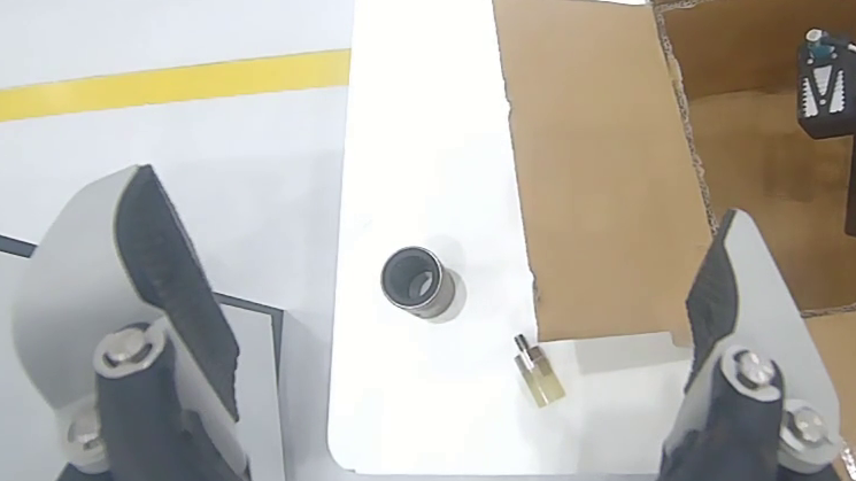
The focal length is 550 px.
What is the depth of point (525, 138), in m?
0.332
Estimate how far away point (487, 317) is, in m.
0.495
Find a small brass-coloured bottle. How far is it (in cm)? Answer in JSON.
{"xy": [539, 378], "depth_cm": 46.5}
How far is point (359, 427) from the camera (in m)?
0.478
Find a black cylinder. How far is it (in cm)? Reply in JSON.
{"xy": [421, 284], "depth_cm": 44.9}
